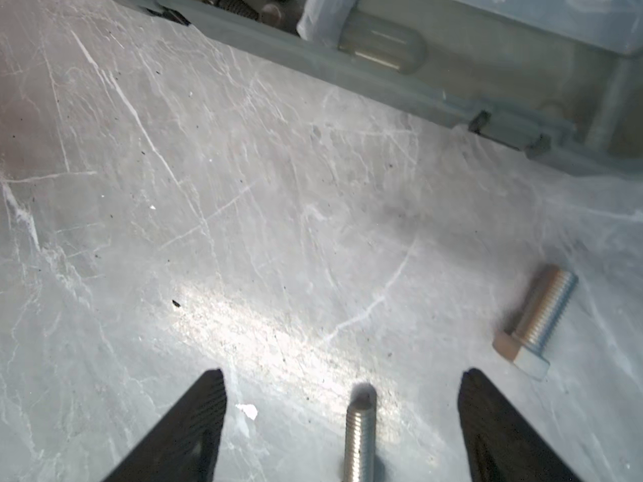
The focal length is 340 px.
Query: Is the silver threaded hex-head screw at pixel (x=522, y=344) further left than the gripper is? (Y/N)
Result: N
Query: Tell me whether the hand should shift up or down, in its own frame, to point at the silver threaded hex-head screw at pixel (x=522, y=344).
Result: down
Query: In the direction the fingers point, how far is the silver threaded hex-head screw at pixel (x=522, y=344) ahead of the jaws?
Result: 4.8 centimeters
